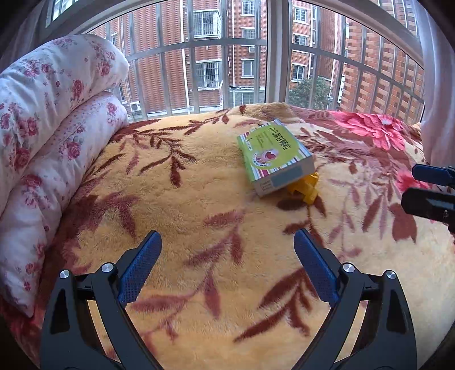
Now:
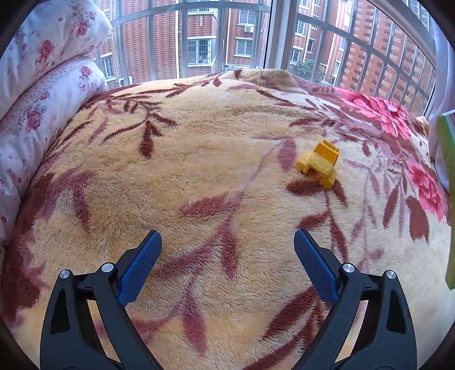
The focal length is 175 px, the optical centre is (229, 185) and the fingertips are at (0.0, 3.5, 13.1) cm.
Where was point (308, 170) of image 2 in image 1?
[294, 192]
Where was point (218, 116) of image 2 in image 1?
[227, 151]
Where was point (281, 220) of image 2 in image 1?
[271, 227]
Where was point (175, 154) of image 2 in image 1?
[197, 183]
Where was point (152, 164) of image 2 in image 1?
[181, 191]
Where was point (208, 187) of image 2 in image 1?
[222, 206]
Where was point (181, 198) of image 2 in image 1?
[204, 214]
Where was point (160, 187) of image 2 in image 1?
[189, 207]
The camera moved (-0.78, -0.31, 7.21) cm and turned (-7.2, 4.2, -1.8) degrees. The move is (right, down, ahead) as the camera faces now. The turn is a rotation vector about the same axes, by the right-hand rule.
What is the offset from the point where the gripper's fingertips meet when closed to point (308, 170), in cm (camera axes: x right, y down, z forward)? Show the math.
Match in image 1: (294, 192)
Lens distortion: too large to triangulate
Depth ≈ 17.4 cm
Right of the camera ≈ 8.6 cm
Down from the camera ≈ -1.6 cm
Offset = (right, down, depth) − fingertips = (8.6, -1.6, 17.4) − (0.0, 3.5, 13.1) = (8.6, -5.1, 4.3) cm
Between the fingers? no
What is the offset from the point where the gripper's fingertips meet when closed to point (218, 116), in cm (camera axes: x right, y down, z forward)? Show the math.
Match in image 1: (227, 151)
Lens distortion: too large to triangulate
Depth ≈ 23.8 cm
Right of the camera ≈ -1.6 cm
Down from the camera ≈ -9.9 cm
Offset = (right, down, depth) − fingertips = (-1.6, -9.9, 23.8) − (0.0, 3.5, 13.1) = (-1.6, -13.4, 10.7) cm
Between the fingers? no
